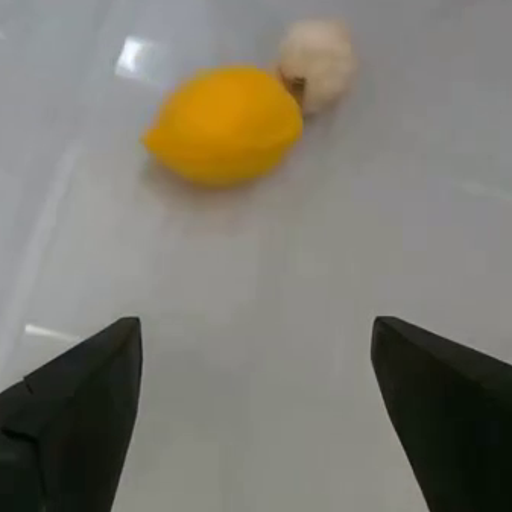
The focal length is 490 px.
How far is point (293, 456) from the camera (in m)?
0.23
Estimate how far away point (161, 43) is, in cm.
25.4
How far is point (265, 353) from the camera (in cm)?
23.5
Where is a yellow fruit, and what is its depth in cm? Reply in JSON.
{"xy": [224, 123], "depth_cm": 20.5}
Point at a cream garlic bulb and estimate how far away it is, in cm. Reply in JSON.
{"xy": [315, 60], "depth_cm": 22.5}
